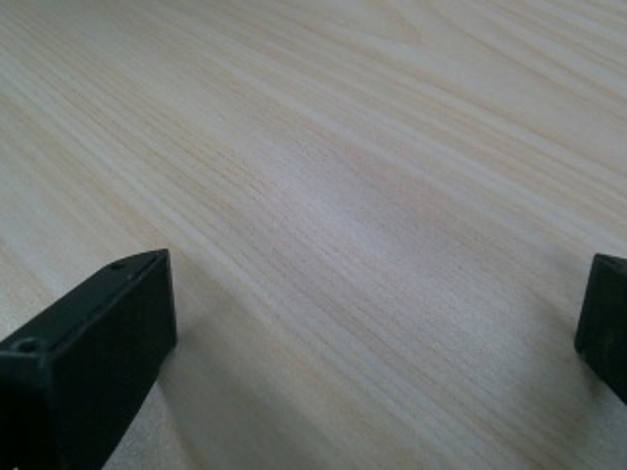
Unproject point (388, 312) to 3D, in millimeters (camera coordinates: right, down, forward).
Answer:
(18, 18, 100)

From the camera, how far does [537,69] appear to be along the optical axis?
0.134 metres

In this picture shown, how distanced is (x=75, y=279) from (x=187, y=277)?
0.028 metres

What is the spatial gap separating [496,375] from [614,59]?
114 mm

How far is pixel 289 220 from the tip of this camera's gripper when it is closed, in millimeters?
24

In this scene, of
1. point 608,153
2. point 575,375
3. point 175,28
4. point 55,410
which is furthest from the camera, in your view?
point 175,28

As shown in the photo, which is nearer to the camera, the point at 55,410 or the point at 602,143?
the point at 55,410

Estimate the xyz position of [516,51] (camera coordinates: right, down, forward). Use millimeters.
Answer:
(67, -61, 138)

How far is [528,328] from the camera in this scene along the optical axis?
0.097m

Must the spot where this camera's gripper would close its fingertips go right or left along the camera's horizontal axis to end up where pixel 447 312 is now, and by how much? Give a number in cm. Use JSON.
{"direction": "right", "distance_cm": 1.8}

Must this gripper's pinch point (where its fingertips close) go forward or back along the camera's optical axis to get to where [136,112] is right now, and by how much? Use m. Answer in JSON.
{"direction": "forward", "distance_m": 0.019}

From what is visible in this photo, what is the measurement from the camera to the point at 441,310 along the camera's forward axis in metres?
0.100

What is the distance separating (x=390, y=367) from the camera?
0.094 meters

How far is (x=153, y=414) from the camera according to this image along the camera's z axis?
0.093 metres

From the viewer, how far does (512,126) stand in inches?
4.86

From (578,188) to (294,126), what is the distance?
0.268 feet

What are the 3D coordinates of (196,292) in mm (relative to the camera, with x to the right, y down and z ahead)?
(-28, 14, 104)

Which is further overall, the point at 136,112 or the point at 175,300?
the point at 136,112

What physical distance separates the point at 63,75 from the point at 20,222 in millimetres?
54

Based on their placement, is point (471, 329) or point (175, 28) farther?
point (175, 28)

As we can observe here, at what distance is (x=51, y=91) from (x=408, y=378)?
0.447ft

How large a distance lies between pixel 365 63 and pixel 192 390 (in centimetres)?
10.9

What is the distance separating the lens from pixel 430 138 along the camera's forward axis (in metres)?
0.123

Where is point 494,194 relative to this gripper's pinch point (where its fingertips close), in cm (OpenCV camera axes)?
(3.5, -1.9, 0.1)

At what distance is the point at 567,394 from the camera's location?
90 millimetres

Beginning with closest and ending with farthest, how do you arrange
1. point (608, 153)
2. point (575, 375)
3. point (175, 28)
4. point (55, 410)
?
point (55, 410)
point (575, 375)
point (608, 153)
point (175, 28)

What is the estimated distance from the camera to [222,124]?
0.128 metres
